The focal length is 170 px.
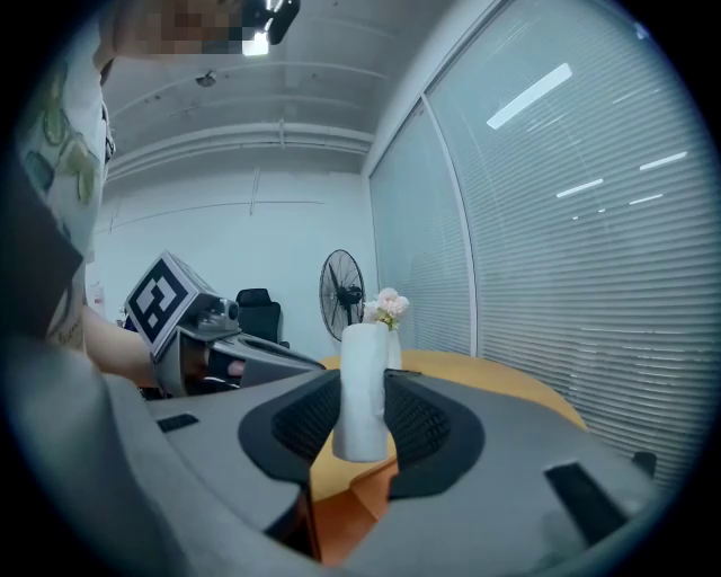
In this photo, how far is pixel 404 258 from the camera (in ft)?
4.174

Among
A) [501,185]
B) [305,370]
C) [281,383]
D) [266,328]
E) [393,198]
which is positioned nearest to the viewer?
[281,383]

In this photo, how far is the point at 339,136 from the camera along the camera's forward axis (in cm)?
159.6

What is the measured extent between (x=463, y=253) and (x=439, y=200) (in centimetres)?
35.6

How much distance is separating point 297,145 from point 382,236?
147.2 cm

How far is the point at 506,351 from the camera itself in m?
0.542

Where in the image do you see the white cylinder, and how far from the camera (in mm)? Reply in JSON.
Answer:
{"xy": [364, 371], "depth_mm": 108}

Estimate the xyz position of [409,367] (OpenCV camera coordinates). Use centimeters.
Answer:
(20.9, 34.7, 65.9)

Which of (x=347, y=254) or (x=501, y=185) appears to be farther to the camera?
(x=347, y=254)

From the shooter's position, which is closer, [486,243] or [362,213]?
[486,243]

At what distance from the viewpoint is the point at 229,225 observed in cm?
163.4

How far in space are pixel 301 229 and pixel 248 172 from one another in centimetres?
112.0

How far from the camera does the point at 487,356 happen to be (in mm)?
628

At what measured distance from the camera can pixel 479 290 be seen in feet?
2.232

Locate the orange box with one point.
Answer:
[345,513]

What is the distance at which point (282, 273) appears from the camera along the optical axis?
175.8 centimetres

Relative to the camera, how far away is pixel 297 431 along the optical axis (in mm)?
63

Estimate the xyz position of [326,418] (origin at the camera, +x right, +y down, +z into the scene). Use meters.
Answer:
(-0.021, 0.083, 0.089)

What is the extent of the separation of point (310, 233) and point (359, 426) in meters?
1.975
